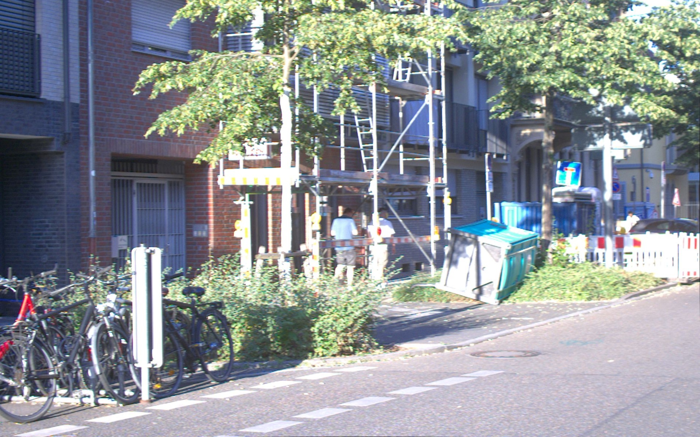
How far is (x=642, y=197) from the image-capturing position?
63847mm

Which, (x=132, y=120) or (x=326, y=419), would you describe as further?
(x=132, y=120)

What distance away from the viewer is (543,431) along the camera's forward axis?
28.2 feet

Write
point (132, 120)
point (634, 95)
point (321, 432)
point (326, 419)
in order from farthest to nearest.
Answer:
point (634, 95) > point (132, 120) > point (326, 419) > point (321, 432)

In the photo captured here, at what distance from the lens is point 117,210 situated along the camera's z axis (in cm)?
2071

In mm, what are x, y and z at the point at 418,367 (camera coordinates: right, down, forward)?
(745, 1603, 13090)

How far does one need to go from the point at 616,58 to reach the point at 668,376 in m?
11.0

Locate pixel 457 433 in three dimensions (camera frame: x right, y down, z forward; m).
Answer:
(0.76, 1.53, 8.74)

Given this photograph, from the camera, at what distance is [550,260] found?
2449 cm

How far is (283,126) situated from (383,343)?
9.44 feet

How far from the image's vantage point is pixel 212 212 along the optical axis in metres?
23.7

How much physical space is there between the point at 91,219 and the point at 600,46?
9.20 meters

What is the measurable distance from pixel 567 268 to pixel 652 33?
15.7 ft

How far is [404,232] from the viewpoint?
2651 cm

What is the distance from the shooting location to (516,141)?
3695 cm

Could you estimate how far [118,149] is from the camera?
20665mm

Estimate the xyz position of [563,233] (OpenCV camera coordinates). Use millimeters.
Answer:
(5014, 449, 29064)

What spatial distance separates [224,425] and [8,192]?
11880 millimetres

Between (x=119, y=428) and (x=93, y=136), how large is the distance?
1125 cm

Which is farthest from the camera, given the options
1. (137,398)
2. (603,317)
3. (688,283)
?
(688,283)

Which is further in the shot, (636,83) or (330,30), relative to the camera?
(636,83)

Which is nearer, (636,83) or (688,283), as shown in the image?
(636,83)

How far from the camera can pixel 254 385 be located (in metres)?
11.8
